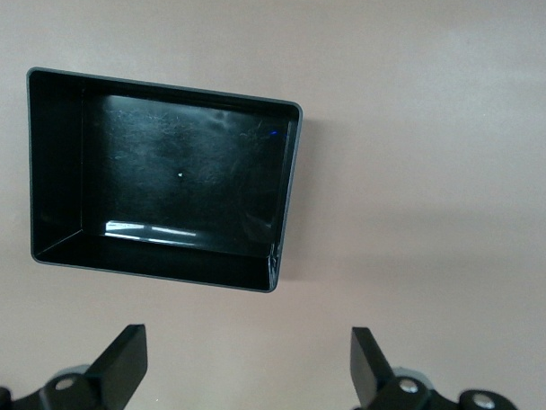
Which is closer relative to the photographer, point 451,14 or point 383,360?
point 383,360

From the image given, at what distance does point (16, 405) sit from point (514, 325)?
0.66 metres

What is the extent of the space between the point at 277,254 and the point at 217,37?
306mm

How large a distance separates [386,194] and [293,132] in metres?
0.17

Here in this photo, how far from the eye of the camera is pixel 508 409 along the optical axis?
9.3 centimetres

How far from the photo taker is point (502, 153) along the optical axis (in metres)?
0.50

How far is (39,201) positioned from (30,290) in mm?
205

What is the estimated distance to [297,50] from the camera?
1.570 feet

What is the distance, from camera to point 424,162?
0.51 m

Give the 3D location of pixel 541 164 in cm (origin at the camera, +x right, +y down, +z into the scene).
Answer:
(39.4, -6.0, 50.2)

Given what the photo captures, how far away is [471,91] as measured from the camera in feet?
1.59

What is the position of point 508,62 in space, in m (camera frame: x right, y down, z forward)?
(0.326, -0.197, 0.477)

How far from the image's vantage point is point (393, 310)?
0.55 m

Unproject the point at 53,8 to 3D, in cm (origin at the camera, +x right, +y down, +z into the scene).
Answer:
(-29.9, -26.8, 47.5)

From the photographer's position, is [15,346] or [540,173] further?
[15,346]

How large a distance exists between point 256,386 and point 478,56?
610 mm

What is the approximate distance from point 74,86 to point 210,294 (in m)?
0.35

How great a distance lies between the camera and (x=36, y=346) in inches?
22.69

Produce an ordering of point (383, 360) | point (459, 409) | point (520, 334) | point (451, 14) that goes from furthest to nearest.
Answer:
point (520, 334)
point (451, 14)
point (383, 360)
point (459, 409)

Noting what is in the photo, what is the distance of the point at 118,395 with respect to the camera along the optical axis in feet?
0.40

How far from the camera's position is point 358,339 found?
0.13 m

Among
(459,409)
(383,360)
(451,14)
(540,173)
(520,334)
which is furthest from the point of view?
(520,334)
